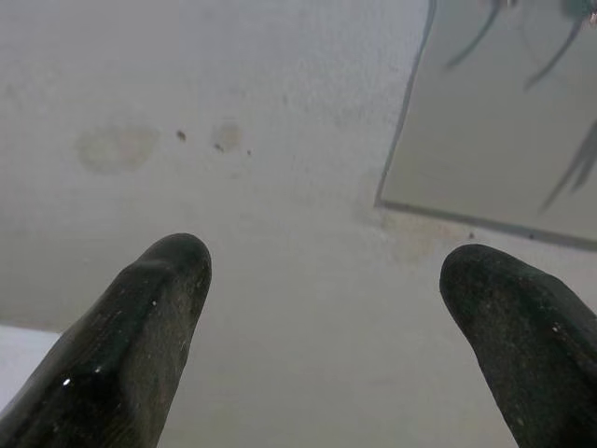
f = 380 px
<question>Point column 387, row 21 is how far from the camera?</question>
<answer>The camera is separated from point column 387, row 21 by 287 mm.</answer>
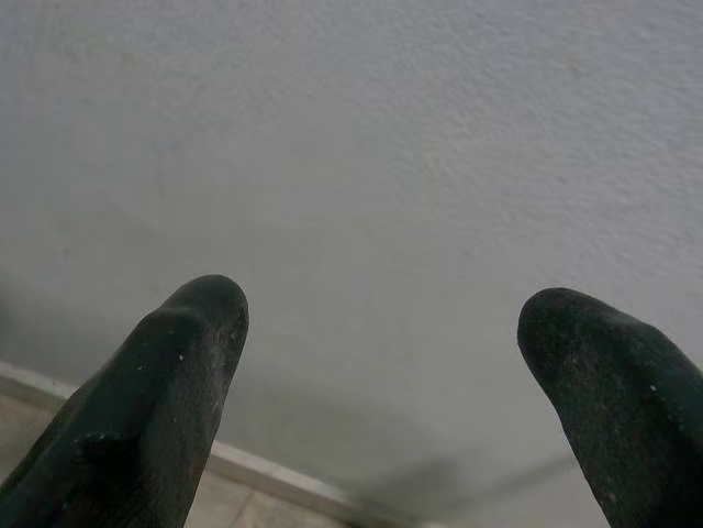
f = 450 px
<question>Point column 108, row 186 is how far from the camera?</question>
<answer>The camera is separated from point column 108, row 186 by 300 mm.</answer>
